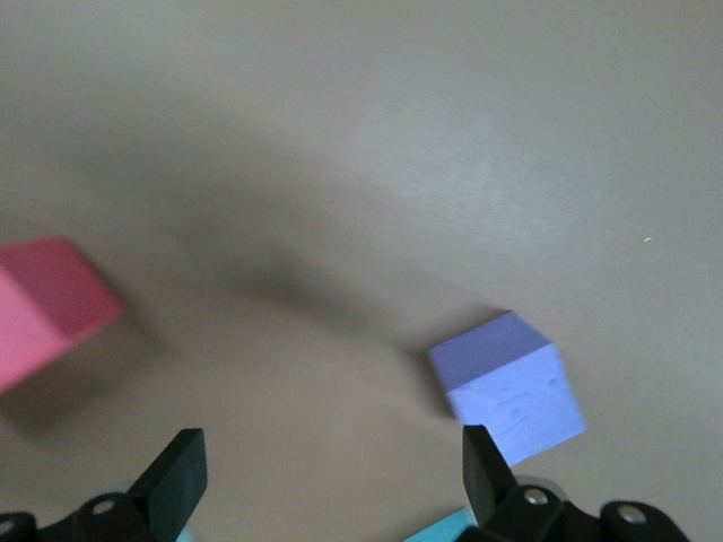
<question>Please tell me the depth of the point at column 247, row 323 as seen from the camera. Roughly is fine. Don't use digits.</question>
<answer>Two hundred seventy-eight millimetres</answer>
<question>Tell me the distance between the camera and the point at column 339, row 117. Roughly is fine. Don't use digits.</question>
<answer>Two hundred fifty-two millimetres</answer>
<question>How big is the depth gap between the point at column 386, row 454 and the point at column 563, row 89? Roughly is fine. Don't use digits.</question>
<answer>Forty-nine millimetres</answer>
